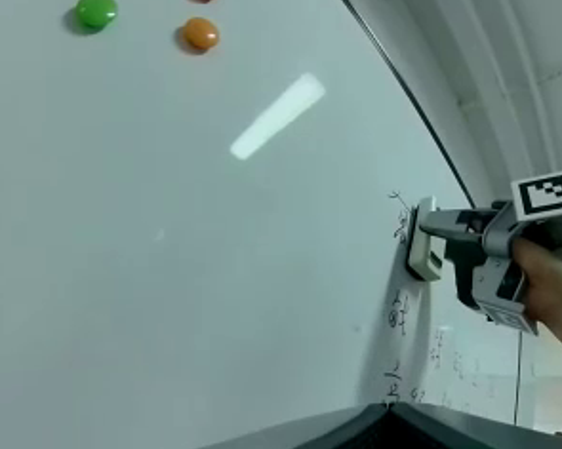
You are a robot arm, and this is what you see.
Operator: How far back from the lens is the spot at (423, 67)?
[A] 1.558 m
[B] 2.732 m
Robot: [A] 1.558 m
Operator: Of the spot at (446, 84) and the spot at (361, 356), is the latter farther from the camera?
[A] Yes
[B] No
Robot: [B] No
Operator: Is the gap between the camera and the spot at (221, 263) smaller than 0.1 m?
[A] Yes
[B] No
Robot: [B] No
Operator: What is the distance between the camera and the spot at (340, 385)?
[A] 0.327 m
[B] 0.231 m
Robot: [B] 0.231 m
Operator: Would you say the spot at (488, 252) sits under 0.095 m away from the camera?
[A] Yes
[B] No
Robot: [B] No
